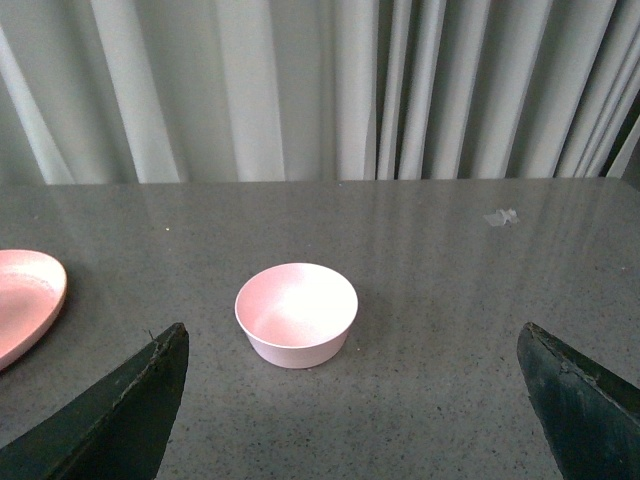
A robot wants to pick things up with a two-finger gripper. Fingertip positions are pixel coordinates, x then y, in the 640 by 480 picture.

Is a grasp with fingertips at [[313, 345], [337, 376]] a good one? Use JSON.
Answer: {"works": true}

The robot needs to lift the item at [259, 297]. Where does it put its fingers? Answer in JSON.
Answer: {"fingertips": [[331, 318], [365, 316]]}

